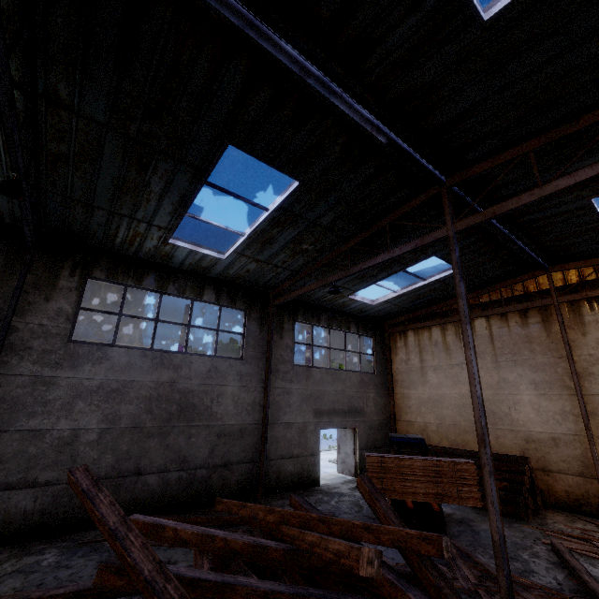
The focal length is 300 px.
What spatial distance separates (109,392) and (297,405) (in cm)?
697

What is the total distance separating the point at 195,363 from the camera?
10.6 m

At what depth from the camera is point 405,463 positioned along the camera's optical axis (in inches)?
307

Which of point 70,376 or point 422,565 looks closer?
point 422,565

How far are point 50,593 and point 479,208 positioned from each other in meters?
12.5

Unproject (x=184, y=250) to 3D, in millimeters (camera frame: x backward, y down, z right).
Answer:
(-9977, -1637, -3819)

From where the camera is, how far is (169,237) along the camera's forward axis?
30.2 feet

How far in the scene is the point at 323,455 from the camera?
787 inches

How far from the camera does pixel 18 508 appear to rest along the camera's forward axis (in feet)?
23.8

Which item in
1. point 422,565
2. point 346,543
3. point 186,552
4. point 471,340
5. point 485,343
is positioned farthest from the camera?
point 485,343

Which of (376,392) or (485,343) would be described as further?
(376,392)

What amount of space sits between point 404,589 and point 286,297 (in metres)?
9.42

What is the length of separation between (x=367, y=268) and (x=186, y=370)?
22.9ft

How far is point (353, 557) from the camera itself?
3172mm

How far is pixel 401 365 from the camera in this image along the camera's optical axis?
650 inches

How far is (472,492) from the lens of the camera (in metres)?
7.30

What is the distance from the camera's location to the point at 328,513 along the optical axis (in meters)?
8.95

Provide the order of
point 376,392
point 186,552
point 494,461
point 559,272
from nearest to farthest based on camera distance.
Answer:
point 186,552 → point 494,461 → point 559,272 → point 376,392

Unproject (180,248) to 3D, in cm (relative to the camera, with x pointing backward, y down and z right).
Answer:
(-987, -168, -393)

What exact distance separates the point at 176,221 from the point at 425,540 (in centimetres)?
882

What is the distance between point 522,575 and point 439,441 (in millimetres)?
7941

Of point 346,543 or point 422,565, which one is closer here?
point 346,543

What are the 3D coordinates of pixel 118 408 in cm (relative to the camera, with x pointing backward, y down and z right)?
(-892, 325, -539)
